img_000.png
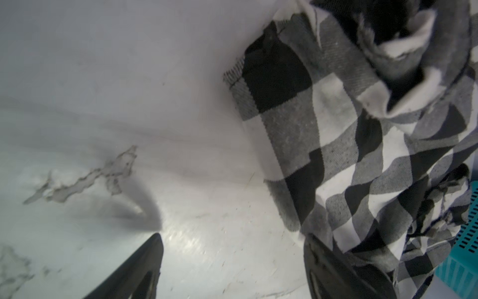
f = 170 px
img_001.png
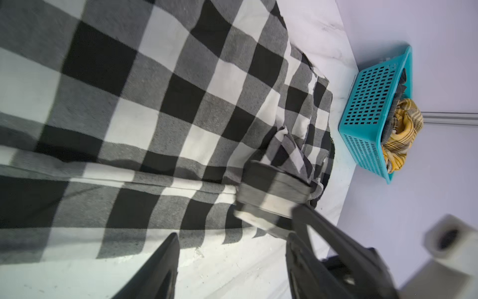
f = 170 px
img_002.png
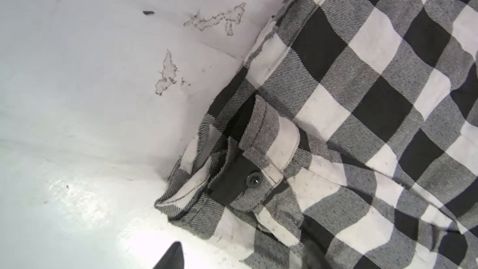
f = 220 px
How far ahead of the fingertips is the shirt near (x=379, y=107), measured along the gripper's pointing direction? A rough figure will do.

About 12 cm

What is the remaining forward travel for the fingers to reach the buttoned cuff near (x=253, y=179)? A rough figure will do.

About 6 cm

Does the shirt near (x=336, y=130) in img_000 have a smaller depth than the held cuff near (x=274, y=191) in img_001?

Yep

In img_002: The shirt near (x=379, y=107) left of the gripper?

Nope

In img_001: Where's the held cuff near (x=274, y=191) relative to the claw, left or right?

Right

